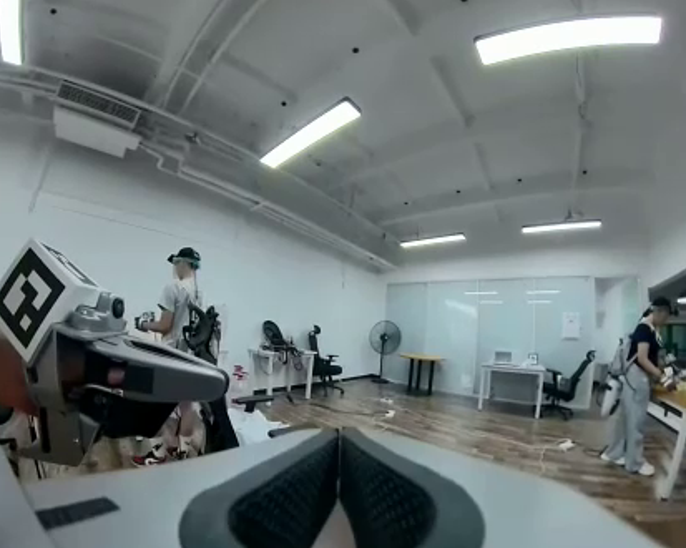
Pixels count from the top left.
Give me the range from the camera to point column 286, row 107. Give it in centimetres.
Its depth is about 283 centimetres.
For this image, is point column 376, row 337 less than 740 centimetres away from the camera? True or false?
true
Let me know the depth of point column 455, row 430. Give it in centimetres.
Its depth is about 254 centimetres.
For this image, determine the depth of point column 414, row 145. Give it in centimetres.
Close to 337 centimetres.
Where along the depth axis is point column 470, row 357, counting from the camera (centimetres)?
I'd estimate 439 centimetres.
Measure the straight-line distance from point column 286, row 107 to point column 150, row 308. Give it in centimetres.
That's roughly 297 centimetres.
